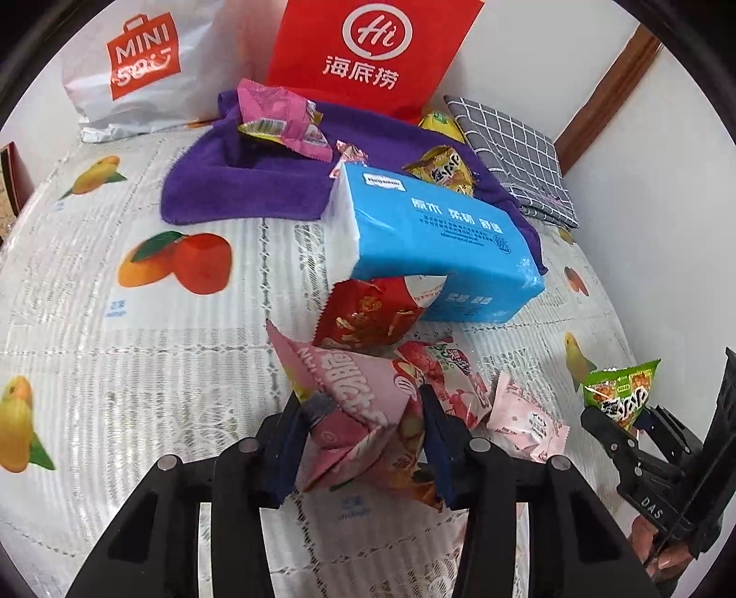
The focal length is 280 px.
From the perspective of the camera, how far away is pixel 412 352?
15.5 cm

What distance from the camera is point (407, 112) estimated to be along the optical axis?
1.044ft

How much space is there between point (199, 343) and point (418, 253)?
126mm

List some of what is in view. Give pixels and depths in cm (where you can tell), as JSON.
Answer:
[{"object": "pink snack packet", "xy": [354, 400], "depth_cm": 9.9}, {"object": "blue tissue pack", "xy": [433, 235], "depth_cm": 15.0}, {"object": "magenta packet", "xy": [281, 120], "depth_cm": 20.0}, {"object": "red paper bag", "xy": [368, 51]}, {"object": "strawberry packet", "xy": [451, 377], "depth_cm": 14.8}, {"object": "pale pink sachet", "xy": [525, 423], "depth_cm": 15.2}]

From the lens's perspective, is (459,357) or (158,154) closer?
(459,357)

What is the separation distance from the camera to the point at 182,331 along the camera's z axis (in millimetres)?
133

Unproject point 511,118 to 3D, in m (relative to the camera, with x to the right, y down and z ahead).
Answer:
(0.300, -0.406, 0.404)

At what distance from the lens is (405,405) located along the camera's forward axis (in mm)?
103

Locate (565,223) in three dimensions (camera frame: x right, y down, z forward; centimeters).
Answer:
(42.4, -20.1, 45.4)

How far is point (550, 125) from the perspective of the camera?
1.476 ft

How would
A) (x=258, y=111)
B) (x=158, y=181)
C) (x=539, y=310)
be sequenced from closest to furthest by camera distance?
(x=158, y=181) → (x=258, y=111) → (x=539, y=310)

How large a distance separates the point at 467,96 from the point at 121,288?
23.49 inches

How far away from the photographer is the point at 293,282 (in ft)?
0.576

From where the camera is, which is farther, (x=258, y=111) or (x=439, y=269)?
(x=258, y=111)

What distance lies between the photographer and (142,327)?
12.4cm

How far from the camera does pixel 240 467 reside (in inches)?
2.57
